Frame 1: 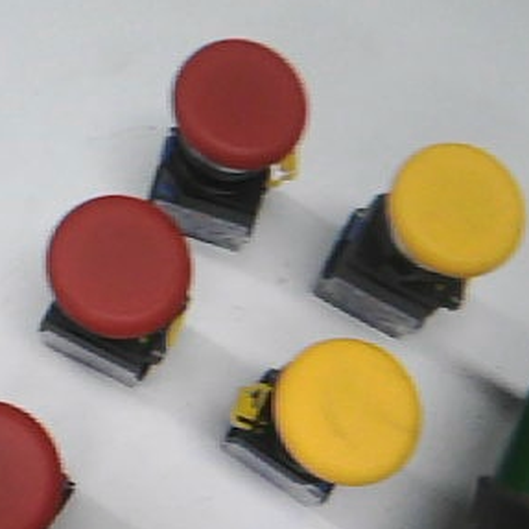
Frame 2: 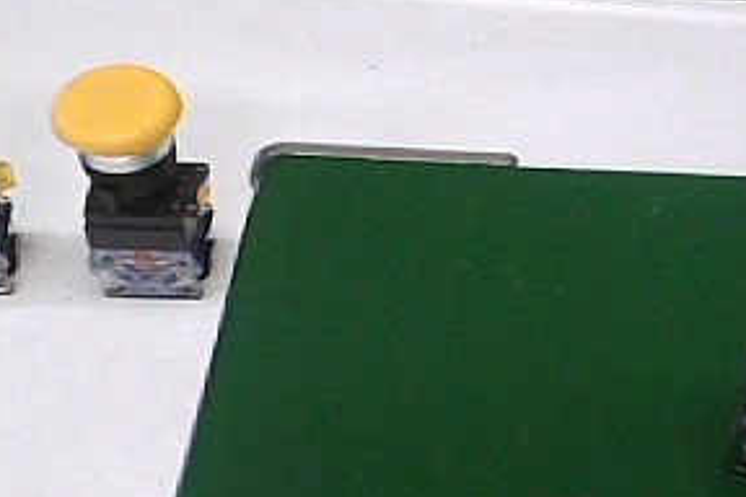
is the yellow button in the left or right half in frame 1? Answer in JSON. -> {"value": "right"}
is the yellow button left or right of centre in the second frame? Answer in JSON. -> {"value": "left"}
